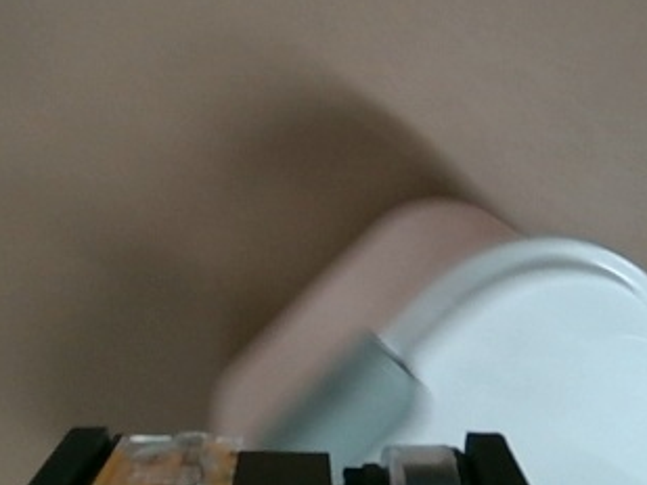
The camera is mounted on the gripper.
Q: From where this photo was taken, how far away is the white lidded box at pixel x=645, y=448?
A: That's 33.3 centimeters.
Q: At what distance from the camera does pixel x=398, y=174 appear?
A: Somewhere near 43.5 centimeters.
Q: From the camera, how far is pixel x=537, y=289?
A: I'd estimate 29.5 centimeters.
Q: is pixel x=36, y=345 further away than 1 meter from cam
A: Nope.
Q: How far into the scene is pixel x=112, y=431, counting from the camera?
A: 46.1 centimeters from the camera.
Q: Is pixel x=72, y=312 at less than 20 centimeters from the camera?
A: Nope.
